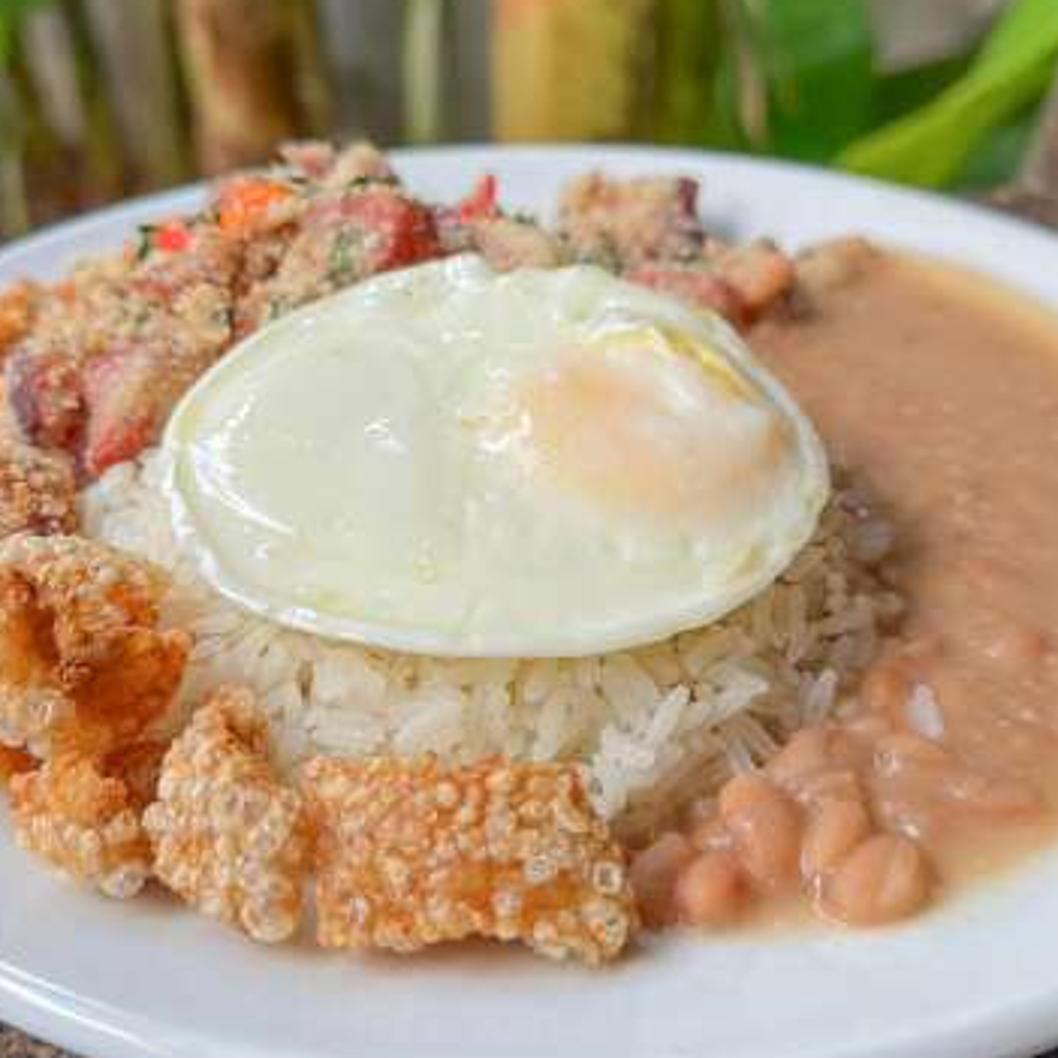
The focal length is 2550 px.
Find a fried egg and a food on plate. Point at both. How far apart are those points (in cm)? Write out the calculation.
Fried egg: at (492, 462), depth ≈ 39.7 cm
Food on plate: at (525, 568), depth ≈ 38.6 cm
Gap across the image ≈ 1.7 cm
Depth gap = 39.7 − 38.6 = 1.1 cm
Distance = √(gap across the image² + depth gap²) = √(1.7² + 1.1²) = 2.0 cm
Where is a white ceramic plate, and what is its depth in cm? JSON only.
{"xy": [670, 993], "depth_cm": 33.9}
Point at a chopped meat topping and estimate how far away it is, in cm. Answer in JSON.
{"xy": [284, 263], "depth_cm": 47.2}
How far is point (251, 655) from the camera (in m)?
0.397
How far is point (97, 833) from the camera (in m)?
0.350
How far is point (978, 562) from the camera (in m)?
0.427
